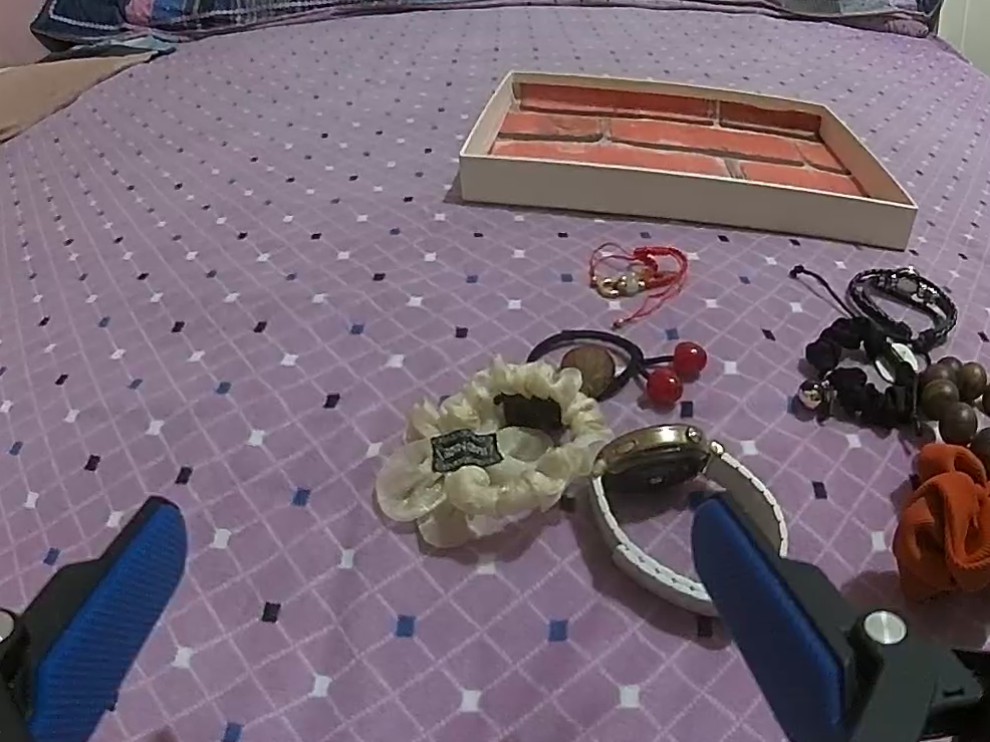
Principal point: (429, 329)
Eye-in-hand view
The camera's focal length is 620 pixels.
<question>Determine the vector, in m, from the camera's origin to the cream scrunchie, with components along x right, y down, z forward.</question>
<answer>[0.023, 0.055, 0.228]</answer>
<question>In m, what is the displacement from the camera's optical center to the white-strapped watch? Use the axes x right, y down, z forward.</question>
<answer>[0.091, 0.074, 0.214]</answer>
